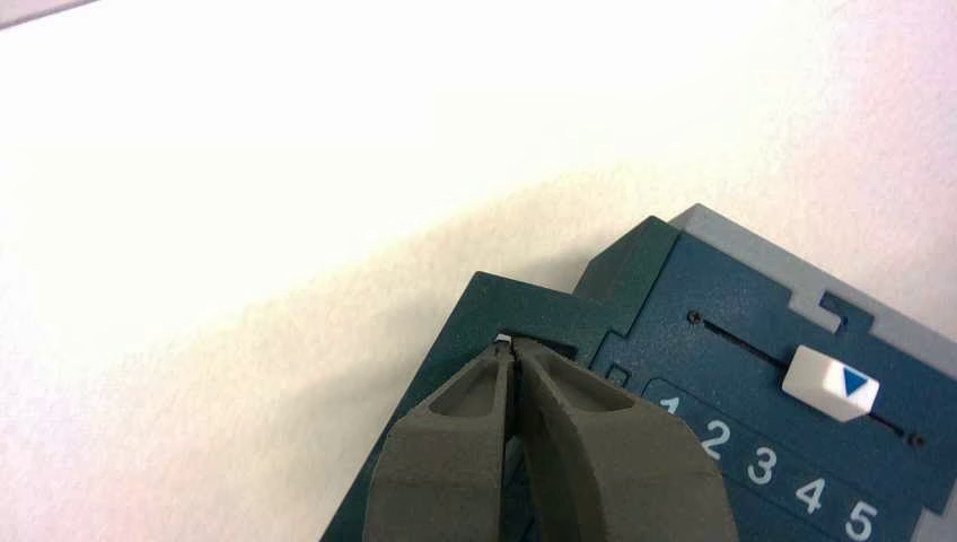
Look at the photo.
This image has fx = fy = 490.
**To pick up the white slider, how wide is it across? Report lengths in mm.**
14 mm

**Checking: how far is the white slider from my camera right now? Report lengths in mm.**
126 mm

